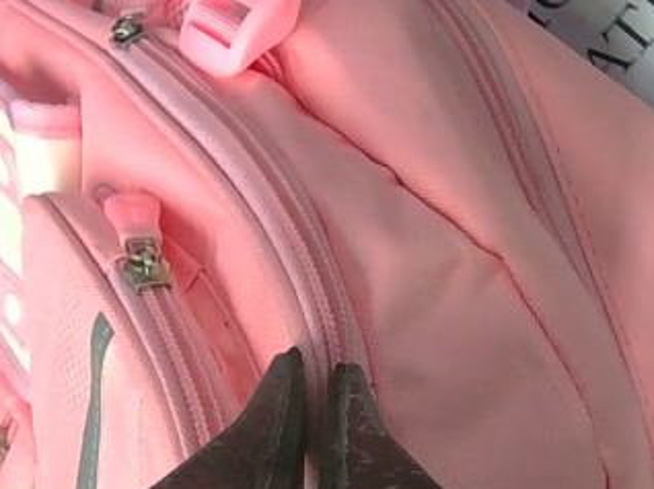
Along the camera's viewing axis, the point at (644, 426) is 176 mm out.
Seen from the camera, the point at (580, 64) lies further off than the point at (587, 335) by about 42 mm.
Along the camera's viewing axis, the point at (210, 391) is 154 mm out.
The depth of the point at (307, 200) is 169 mm.
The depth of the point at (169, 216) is 180 mm.
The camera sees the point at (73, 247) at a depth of 170 mm.
